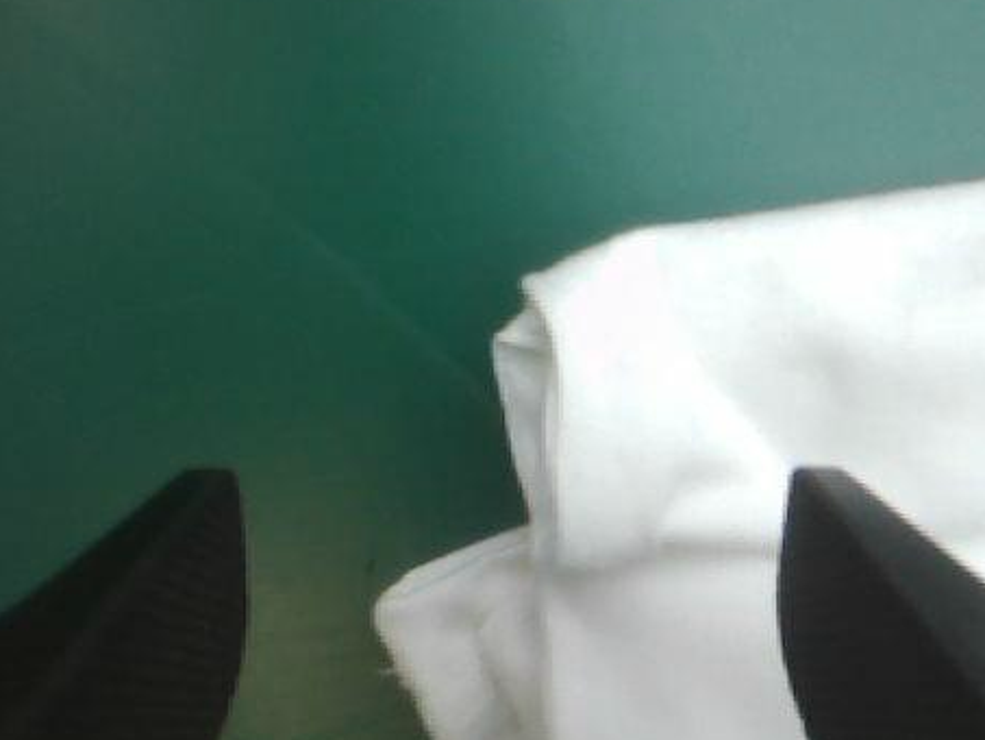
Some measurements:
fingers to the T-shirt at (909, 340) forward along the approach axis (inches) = 1.9
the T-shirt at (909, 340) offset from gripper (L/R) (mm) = 60 right
